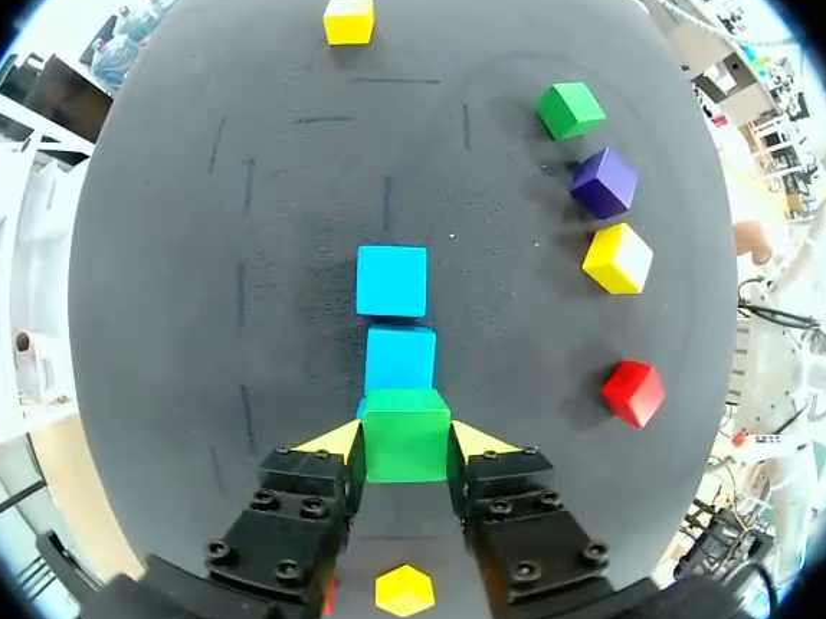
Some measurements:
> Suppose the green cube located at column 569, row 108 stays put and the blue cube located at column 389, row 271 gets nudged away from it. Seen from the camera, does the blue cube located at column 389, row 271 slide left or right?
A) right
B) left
B
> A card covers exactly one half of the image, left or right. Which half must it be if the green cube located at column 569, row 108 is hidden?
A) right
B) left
A
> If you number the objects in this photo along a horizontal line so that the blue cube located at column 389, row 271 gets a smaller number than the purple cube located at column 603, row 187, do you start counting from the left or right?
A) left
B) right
A
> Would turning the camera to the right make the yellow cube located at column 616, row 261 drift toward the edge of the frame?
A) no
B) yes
A
